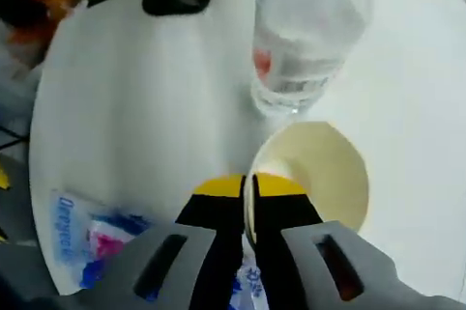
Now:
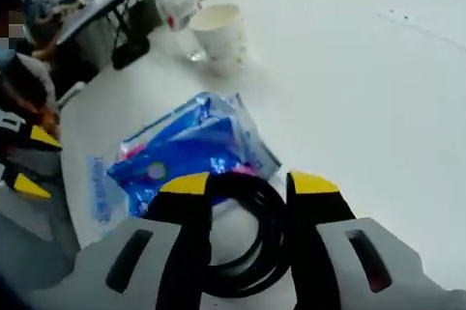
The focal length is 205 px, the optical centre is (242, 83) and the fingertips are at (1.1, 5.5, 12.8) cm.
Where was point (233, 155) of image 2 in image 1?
out of view
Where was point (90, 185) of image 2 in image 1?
[54, 232]
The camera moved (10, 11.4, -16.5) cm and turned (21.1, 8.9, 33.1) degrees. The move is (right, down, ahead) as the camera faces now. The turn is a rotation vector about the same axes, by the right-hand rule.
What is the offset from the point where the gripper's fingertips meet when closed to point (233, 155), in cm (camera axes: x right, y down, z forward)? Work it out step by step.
In image 1: out of view, so can't triangulate
Depth ≈ 16.8 cm
Right of the camera ≈ -0.8 cm
Down from the camera ≈ 6.2 cm
Offset = (right, down, depth) - fingertips = (-0.8, 6.2, 16.8) - (1.1, 5.5, 12.8) = (-1.9, 0.7, 4.0) cm
Between the fingers? no
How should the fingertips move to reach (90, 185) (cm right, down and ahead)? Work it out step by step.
In image 1: (54, 232)
Lens distortion: too large to triangulate
Depth ≈ 16.1 cm
Right of the camera ≈ -17.1 cm
Down from the camera ≈ 11.6 cm
Offset = (right, down, depth) - fingertips = (-17.1, 11.6, 16.1) - (1.1, 5.5, 12.8) = (-18.2, 6.1, 3.3) cm
Between the fingers? no
